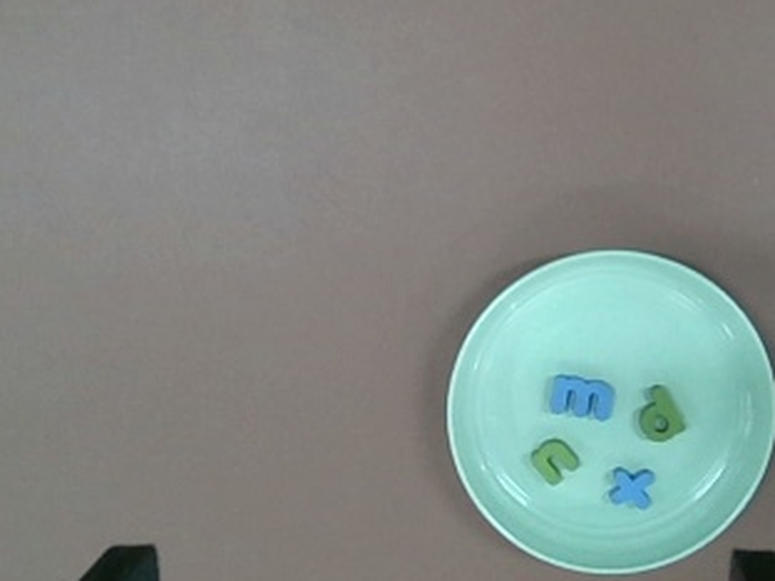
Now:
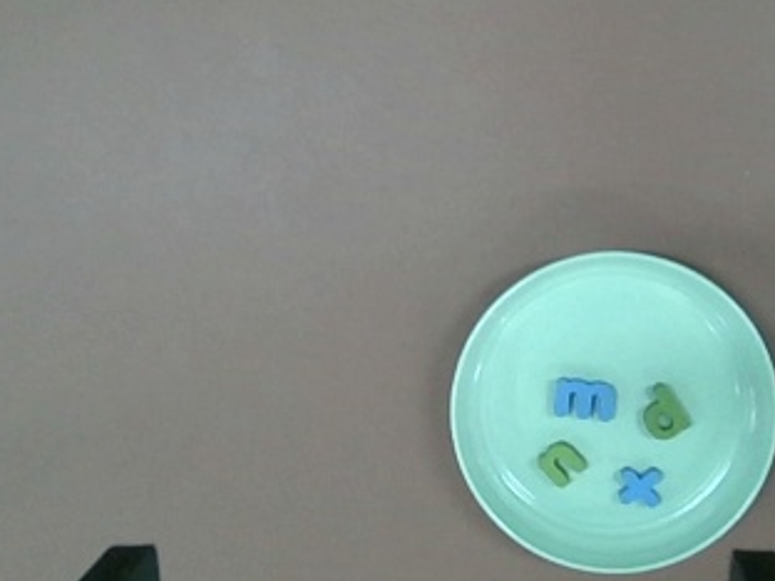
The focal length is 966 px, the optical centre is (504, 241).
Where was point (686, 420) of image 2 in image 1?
[682, 423]
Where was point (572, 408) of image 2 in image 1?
[569, 405]
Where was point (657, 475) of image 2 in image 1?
[648, 477]
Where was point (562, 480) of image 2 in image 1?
[554, 478]
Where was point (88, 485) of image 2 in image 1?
[62, 460]
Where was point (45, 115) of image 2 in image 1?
[42, 74]
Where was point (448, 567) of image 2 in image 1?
[431, 560]
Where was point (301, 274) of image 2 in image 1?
[301, 255]
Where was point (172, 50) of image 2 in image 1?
[181, 16]
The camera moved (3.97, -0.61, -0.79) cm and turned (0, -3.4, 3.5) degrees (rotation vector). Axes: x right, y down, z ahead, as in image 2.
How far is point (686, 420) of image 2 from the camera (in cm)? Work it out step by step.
Same point in image 1: (682, 423)
Lens distortion: small
With the camera's turn undone = (682, 423) rotated by (0, 3.4, -3.5) degrees = (753, 412)
Disparity in x = 753 − 686 = 67 px
Pixels from centre = 753 − 504 = 249 px
Depth = (focal length × move right − pixels from centre × move ahead) ÷ disparity = (966 × 3.97 − 249 × (-0.79)) ÷ 67 = (3835.02 − (-196.71)) ÷ 67 = 4031.73 ÷ 67 = 60.2 cm
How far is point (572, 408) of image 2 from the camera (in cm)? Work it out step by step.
Same point in image 1: (569, 405)
Lens distortion: small
With the camera's turn undone = (569, 405) rotated by (0, 3.4, -3.5) degrees = (637, 400)
Disparity in x = 637 − 572 = 65 px
Pixels from centre = 637 − 504 = 133 px
Depth = (focal length × move right − pixels from centre × move ahead) ÷ disparity = (966 × 3.97 − 133 × (-0.79)) ÷ 65 = (3835.02 − (-105.07)) ÷ 65 = 3940.09 ÷ 65 = 60.6 cm
